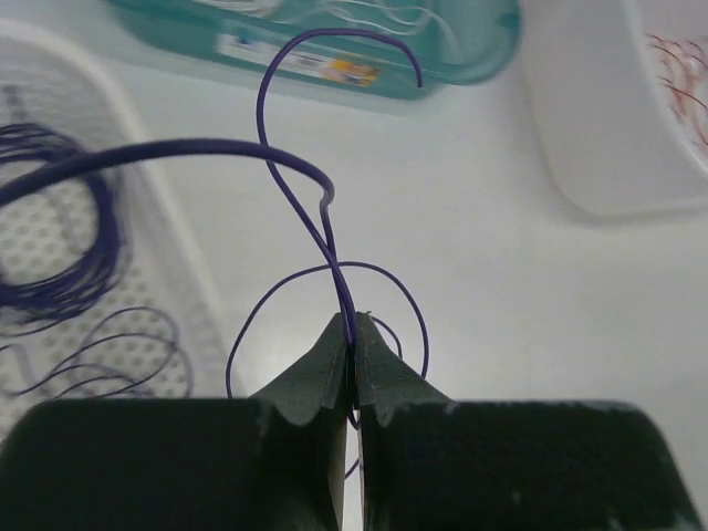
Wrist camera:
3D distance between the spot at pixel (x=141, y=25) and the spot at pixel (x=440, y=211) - 29 centimetres.
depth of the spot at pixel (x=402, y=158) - 41 centimetres.
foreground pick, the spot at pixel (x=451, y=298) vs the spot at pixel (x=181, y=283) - The spot at pixel (x=181, y=283).
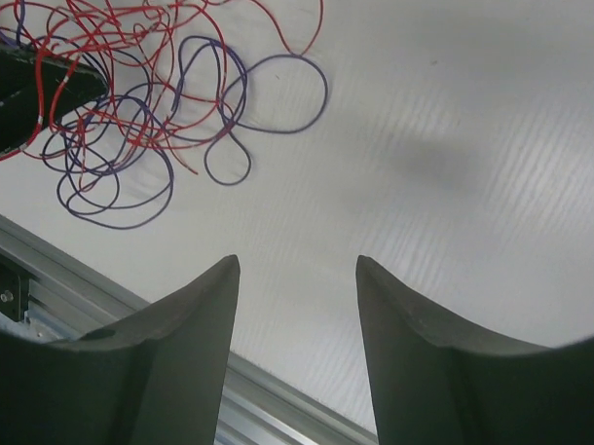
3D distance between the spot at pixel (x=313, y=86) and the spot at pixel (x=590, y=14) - 14 centimetres.
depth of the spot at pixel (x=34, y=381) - 4 centimetres.
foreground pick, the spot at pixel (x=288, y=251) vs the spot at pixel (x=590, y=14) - The spot at pixel (x=590, y=14).
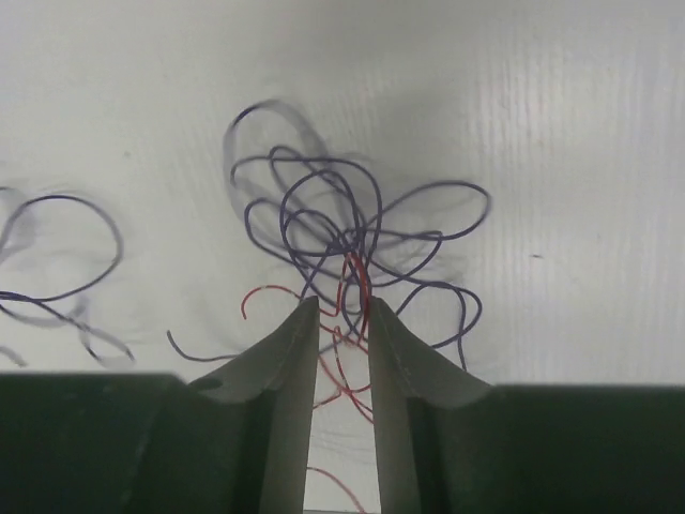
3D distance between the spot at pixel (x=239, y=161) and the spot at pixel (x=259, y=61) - 5 centimetres.
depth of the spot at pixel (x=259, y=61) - 19 centimetres.
